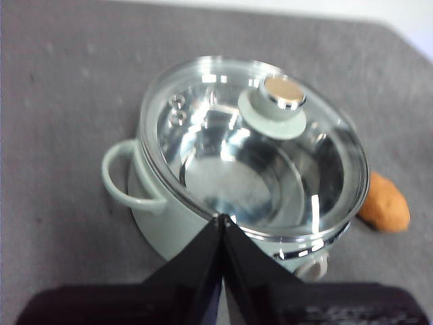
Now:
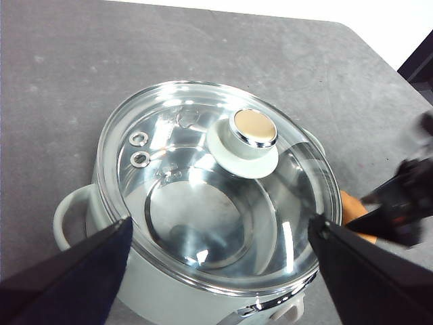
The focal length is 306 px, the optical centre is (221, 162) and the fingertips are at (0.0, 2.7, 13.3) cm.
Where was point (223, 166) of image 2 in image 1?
[254, 127]
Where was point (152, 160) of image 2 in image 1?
[189, 132]
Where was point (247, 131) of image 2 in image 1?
[276, 93]
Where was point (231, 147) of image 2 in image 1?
[261, 110]
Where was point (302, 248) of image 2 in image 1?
[329, 205]
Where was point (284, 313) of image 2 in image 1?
[306, 270]
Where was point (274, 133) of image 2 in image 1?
[302, 96]
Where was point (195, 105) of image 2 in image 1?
[228, 82]
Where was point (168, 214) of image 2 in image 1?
[201, 181]
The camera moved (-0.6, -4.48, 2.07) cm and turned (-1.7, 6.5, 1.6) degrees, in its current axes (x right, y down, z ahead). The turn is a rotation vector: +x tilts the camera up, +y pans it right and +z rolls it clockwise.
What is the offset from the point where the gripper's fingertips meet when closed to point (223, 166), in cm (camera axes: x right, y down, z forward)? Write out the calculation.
Match in image 1: (254, 127)
Lens distortion: small
Without the rotation = (254, 127) rotated by (1.7, -6.5, -1.6) degrees = (218, 118)
Disparity in y = 118 - 166 = -48 px
Pixels from centre = 118 - 162 = -44 px
Depth = (focal length * move down - pixels from centre * move ahead) / disparity = (306 * (-4.48) - (-44) * 2.07) / (-48) = (-1370.88 - (-91.08)) / (-48) = -1279.8 / (-48) = 26.7 cm
Right of the camera = (x - centre x) * depth / focal length = (223 - 221) * 26.7 / 306 = 0.2 cm
Down from the camera = (y - centre y) * depth / focal length = (166 - 162) * 26.7 / 306 = 0.3 cm
From the fingertips = (right, down, depth) - fingertips = (0.2, 0.3, 26.7) - (0.0, 2.7, 13.3) = (0.2, -2.4, 13.4) cm
Between the fingers? no
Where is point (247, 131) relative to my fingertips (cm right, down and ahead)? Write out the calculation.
Match in image 1: (276, 93)
Lens distortion: small
Without the rotation = (276, 93) rotated by (1.7, -6.5, -1.6) degrees = (239, 83)
Disparity in y = 83 - 131 = -48 px
Pixels from centre = 83 - 162 = -79 px
Depth = (focal length * move down - pixels from centre * move ahead) / disparity = (306 * (-4.48) - (-79) * 2.07) / (-48) = (-1370.88 - (-163.53)) / (-48) = -1207.35 / (-48) = 25.2 cm
Right of the camera = (x - centre x) * depth / focal length = (247 - 221) * 25.2 / 306 = 2.1 cm
Down from the camera = (y - centre y) * depth / focal length = (131 - 162) * 25.2 / 306 = -2.6 cm
From the fingertips = (right, down, depth) - fingertips = (2.1, -2.6, 25.2) - (0.0, 2.7, 13.3) = (2.1, -5.3, 11.9) cm
Between the fingers? no
